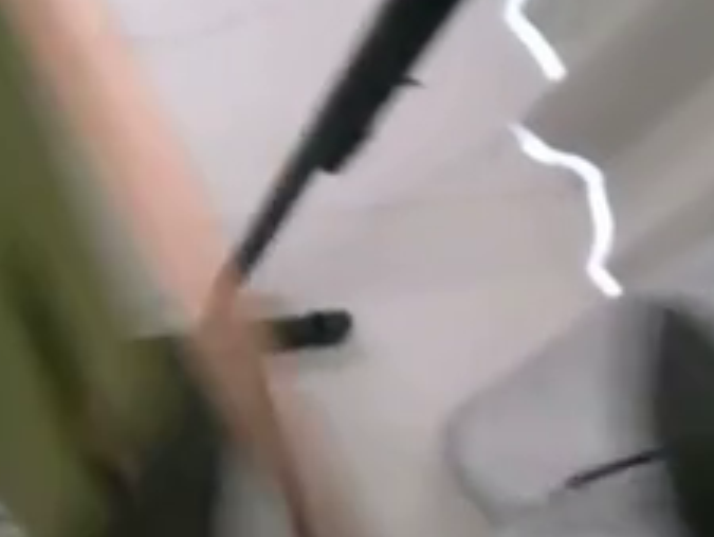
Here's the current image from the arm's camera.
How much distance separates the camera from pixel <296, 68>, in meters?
1.46m
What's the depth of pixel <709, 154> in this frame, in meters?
1.31m
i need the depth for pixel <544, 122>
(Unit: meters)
1.53m
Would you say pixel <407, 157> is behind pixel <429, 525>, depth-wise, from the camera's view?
yes
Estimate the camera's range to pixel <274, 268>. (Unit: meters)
1.34m
